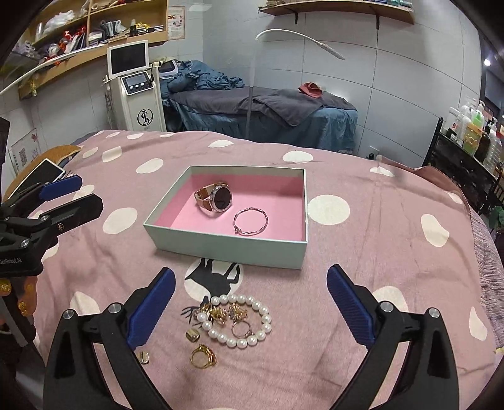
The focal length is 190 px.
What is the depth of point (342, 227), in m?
0.25
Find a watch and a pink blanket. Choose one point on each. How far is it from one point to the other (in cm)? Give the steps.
Watch: at (216, 197), depth: about 28.0 cm
Pink blanket: at (399, 234), depth: about 22.0 cm
Offset in the image plane: about 27.3 cm
Depth offset = 28.0 - 22.0 = 6.0 cm
Distance = sqrt(offset in the image plane^2 + depth offset^2) = sqrt(27.3^2 + 6.0^2) = 28.0 cm
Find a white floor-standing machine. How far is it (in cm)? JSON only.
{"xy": [132, 81], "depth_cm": 96.2}
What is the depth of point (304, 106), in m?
0.73
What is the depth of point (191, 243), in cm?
21.8
